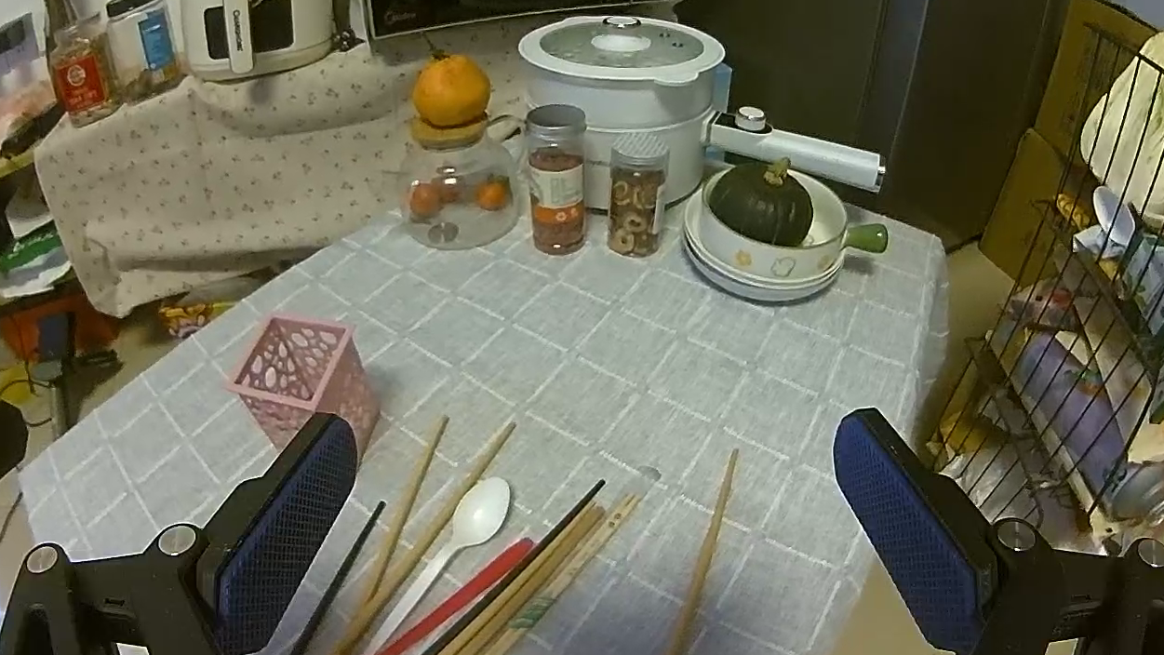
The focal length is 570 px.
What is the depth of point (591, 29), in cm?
67.8
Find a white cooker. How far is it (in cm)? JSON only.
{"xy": [638, 73], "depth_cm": 55.2}
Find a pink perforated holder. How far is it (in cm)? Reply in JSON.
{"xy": [302, 367], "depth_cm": 40.5}
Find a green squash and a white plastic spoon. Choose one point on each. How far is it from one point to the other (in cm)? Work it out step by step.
Green squash: at (762, 204), depth ≈ 51.3 cm
White plastic spoon: at (483, 510), depth ≈ 35.8 cm
Offset in the image plane ≈ 31.8 cm
Depth offset = 51.3 − 35.8 = 15.5 cm
Total distance = √(offset in the image plane² + depth offset²) = √(31.8² + 15.5²) = 35.4 cm
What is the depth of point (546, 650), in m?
0.292
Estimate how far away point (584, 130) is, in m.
0.582
